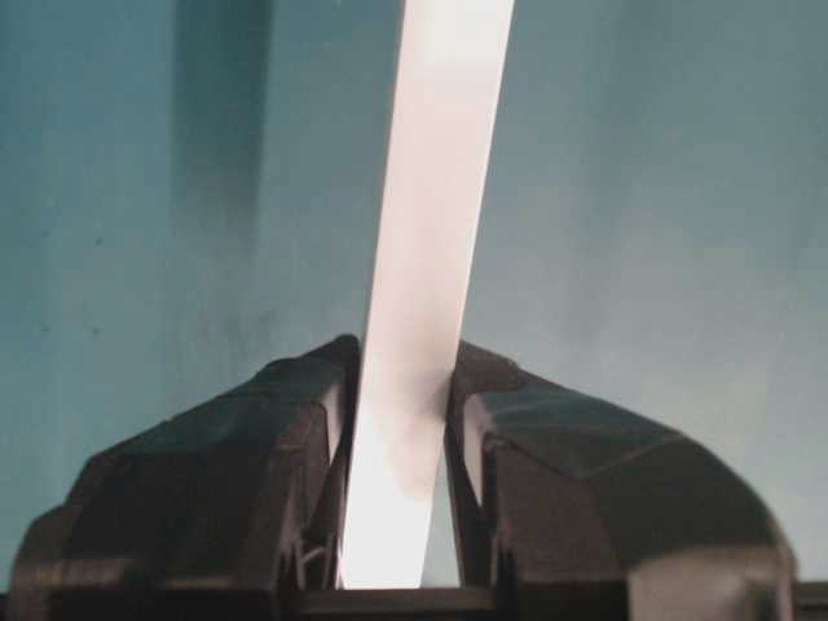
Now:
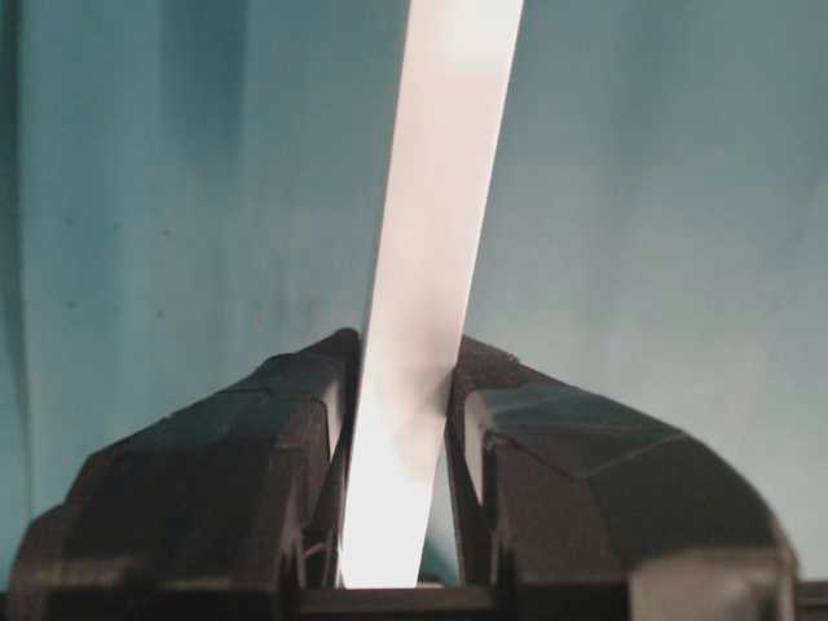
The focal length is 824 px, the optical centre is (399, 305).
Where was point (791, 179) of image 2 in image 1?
[790, 178]
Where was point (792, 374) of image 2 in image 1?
[798, 398]
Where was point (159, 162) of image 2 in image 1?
[84, 169]
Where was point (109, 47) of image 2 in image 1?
[25, 39]
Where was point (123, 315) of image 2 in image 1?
[46, 342]
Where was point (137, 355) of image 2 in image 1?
[63, 388]
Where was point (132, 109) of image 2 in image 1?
[52, 109]
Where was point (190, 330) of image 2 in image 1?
[123, 359]
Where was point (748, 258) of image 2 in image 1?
[745, 268]
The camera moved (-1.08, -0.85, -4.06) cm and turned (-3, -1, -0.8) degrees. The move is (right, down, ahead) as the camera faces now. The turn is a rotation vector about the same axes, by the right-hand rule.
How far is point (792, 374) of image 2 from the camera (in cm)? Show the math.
Same point in image 1: (798, 398)
Lens distortion: small
Corrected for the turn = (798, 398) rotated by (3, 1, 0.8) degrees = (813, 361)
Shift in x = 813 − 792 = 21 px
Pixels from centre = 813 − 399 = 414 px
Depth = (focal length × move right − pixels from centre × move ahead) / shift = (824 × (-1.08) − 414 × (-4.06)) / 21 = (-889.92 − (-1680.84)) / 21 = 790.92 / 21 = 37.7 cm
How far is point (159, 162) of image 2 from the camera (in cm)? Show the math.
Same point in image 1: (84, 169)
Lens distortion: small
Corrected for the turn = (84, 169) rotated by (3, 1, 0.8) degrees = (99, 121)
Shift in x = 99 − 159 = -60 px
Pixels from centre = 99 − 399 = -300 px
Depth = (focal length × move right − pixels from centre × move ahead) / shift = (824 × (-1.08) − (-300) × (-4.06)) / (-60) = (-889.92 − 1218) / (-60) = -2107.92 / (-60) = 35.1 cm
